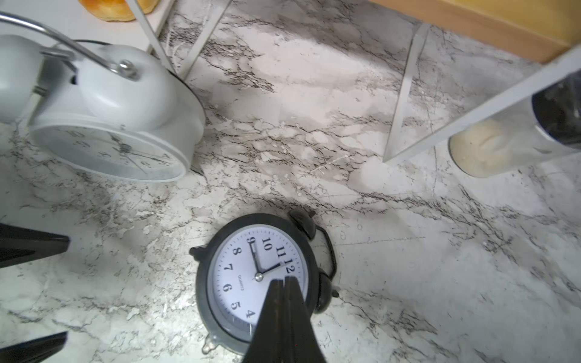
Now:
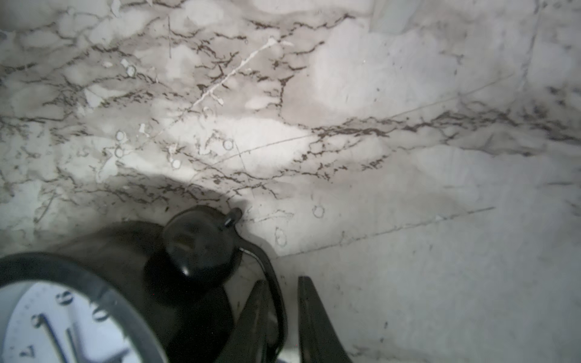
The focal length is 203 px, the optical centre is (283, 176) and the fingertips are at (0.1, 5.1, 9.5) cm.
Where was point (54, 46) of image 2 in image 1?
[250, 131]
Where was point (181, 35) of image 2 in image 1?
[309, 143]
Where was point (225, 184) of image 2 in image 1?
[321, 208]
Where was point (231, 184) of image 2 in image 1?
[323, 208]
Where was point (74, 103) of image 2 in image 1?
[255, 157]
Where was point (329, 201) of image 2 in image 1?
[364, 223]
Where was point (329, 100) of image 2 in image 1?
[367, 183]
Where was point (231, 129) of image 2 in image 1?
[326, 185]
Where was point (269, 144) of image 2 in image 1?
[341, 194]
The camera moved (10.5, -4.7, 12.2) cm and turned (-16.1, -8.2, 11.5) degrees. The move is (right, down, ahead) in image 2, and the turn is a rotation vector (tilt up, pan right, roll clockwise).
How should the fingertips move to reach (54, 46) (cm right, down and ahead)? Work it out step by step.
In image 1: (250, 131)
Lens distortion: small
Without the rotation = (250, 131) rotated by (16.1, 8.2, -11.5) degrees = (262, 73)
Disparity in x = 262 − 54 = 208 px
Pixels from centre = 262 − 283 = -21 px
Depth = (focal length × move right − pixels from centre × move ahead) / disparity = (203 × 10.5 − (-21) × 12.2) / 208 = (2131.5 − (-256.2)) / 208 = 2387.7 / 208 = 11.5 cm
Right of the camera ≈ -13.0 cm
Down from the camera ≈ -6.9 cm
Offset = (right, down, depth) − fingertips = (-13.0, -6.9, 11.5) − (0.1, 5.1, 9.5) = (-13.1, -12.0, 2.0) cm
Between the fingers? no
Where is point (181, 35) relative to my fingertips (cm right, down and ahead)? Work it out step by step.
In image 1: (309, 143)
Lens distortion: small
Without the rotation = (309, 143) rotated by (16.1, 8.2, -11.5) degrees = (329, 70)
Disparity in x = 329 − 181 = 148 px
Pixels from centre = 329 − 283 = 46 px
Depth = (focal length × move right − pixels from centre × move ahead) / disparity = (203 × 10.5 − 46 × 12.2) / 148 = (2131.5 − 561.2) / 148 = 1570.3 / 148 = 10.6 cm
Right of the camera ≈ -5.3 cm
Down from the camera ≈ -6.8 cm
Offset = (right, down, depth) − fingertips = (-5.3, -6.8, 10.6) − (0.1, 5.1, 9.5) = (-5.4, -11.9, 1.1) cm
Between the fingers? no
